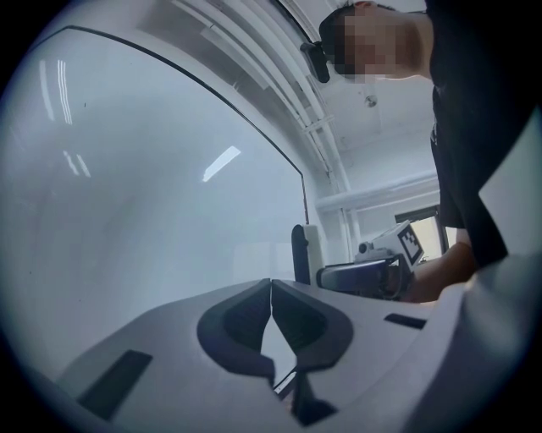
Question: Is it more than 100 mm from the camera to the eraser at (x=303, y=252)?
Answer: yes

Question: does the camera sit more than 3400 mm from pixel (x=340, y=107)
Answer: no

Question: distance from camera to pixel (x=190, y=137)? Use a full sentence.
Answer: From the lens, pixel (x=190, y=137) is about 212 mm away.

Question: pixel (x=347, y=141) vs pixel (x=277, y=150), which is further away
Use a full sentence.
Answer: Depth comparison of pixel (x=347, y=141) and pixel (x=277, y=150): the farther is pixel (x=347, y=141).

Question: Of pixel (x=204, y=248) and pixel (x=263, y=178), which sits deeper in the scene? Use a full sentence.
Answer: Looking at pixel (x=204, y=248) and pixel (x=263, y=178), the one further back is pixel (x=263, y=178).

